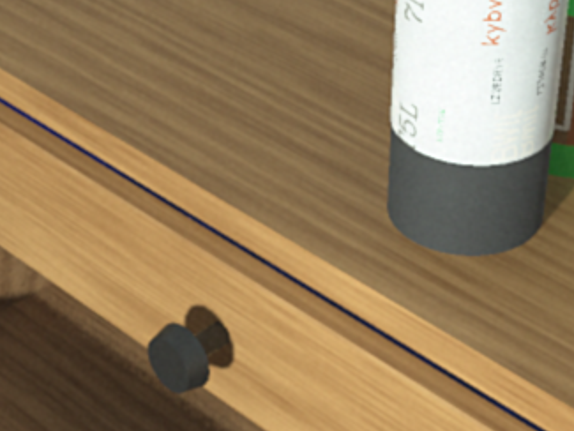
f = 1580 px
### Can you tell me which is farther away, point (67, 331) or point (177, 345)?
Ranking point (67, 331) and point (177, 345) by depth, the farther comes out as point (67, 331).

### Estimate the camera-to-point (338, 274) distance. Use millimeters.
Along the camera's viewing axis, point (338, 274) is 572 millimeters out.

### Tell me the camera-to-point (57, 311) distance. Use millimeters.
Relative to the camera, point (57, 311) sits at a depth of 828 millimeters.

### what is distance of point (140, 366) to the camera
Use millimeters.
The distance between the lens and point (140, 366) is 792 millimeters.

